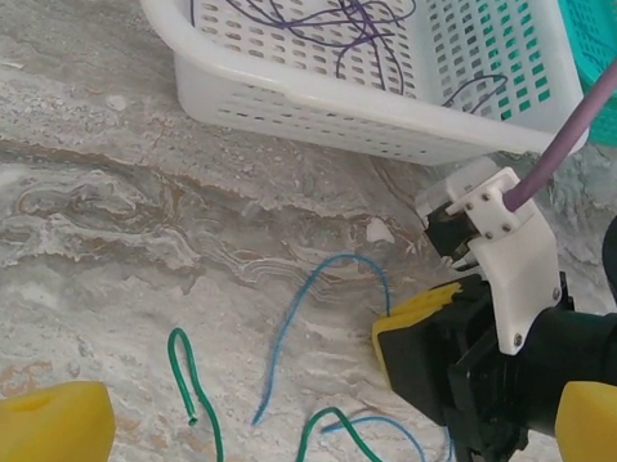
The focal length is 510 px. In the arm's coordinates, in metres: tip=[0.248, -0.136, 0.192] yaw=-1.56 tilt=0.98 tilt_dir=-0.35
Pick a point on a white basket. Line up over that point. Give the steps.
White basket: pixel (488, 17)
Going straight down, the gripper lands at: (161, 438)
Gap right in the picture ≈ 0.182 m
Gap up in the picture ≈ 0.289 m
Picture right, in the arm's axes = (cos(yaw), sin(yaw)) = (cos(-1.56), sin(-1.56)) = (0.011, -1.000)
Picture up, in the arm's axes = (-sin(yaw), cos(yaw)) = (1.000, 0.011)
Move = gap right × picture right + gap up × picture up = 0.182 × (0.011, -1.000) + 0.289 × (1.000, 0.011) = (0.291, -0.179) m
Goal = tip + move = (0.248, -0.136) + (0.291, -0.179) = (0.539, -0.315) m
Distance to move = √(0.291² + (-0.179)²) = 0.342 m
Lined up before the move (within 0.02 m)? 0.342 ≥ 0.02, so no
